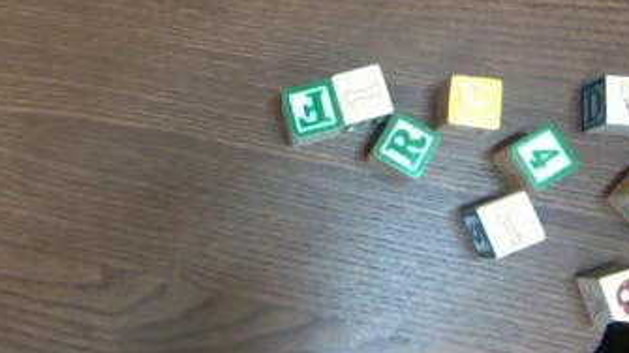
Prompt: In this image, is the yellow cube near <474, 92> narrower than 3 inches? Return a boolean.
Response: True

